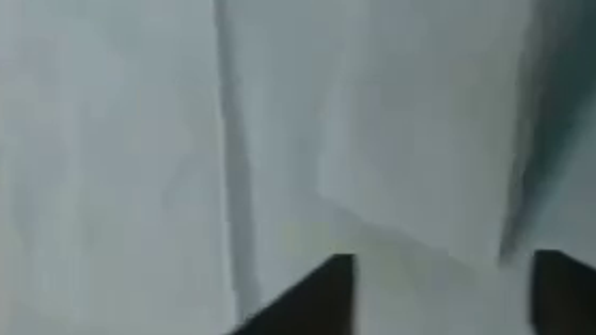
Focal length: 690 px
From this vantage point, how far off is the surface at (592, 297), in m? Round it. about 0.08 m
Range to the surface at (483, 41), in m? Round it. about 0.18 m
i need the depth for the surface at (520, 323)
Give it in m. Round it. about 0.17 m
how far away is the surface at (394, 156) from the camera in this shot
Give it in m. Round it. about 0.19 m
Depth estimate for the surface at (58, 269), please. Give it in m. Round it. about 0.25 m
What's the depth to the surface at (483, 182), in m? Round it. about 0.18 m
